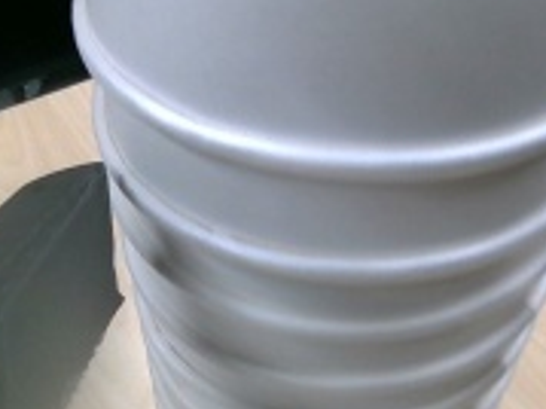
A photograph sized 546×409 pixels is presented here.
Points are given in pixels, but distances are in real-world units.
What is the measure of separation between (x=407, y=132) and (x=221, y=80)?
0.018 m

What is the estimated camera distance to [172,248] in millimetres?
80

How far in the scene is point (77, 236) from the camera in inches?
3.30

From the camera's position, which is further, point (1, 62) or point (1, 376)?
point (1, 62)

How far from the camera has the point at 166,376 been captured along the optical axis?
0.370 feet

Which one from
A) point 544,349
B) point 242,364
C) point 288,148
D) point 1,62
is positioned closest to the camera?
point 288,148

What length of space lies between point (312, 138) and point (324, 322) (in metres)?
0.026

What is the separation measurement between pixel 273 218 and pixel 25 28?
3.749 feet

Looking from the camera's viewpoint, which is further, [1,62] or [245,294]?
[1,62]

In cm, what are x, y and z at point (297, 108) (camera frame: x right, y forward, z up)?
(0.2, 6.1, 0.9)

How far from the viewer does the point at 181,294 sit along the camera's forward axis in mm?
85

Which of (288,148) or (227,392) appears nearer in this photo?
(288,148)

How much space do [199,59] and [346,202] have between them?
0.066 ft

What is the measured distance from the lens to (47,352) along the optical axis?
77mm

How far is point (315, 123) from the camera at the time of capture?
61 millimetres

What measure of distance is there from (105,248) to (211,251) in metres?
0.024

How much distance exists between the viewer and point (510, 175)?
67 millimetres

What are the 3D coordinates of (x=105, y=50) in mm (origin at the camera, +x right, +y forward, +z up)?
(-18, 72, 17)

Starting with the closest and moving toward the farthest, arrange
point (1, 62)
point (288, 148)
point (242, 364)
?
point (288, 148)
point (242, 364)
point (1, 62)

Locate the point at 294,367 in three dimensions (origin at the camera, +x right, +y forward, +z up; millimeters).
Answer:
(3, 87, -21)

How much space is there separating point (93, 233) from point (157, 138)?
0.023 metres

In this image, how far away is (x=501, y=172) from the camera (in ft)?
0.219

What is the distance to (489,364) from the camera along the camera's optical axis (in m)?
0.094
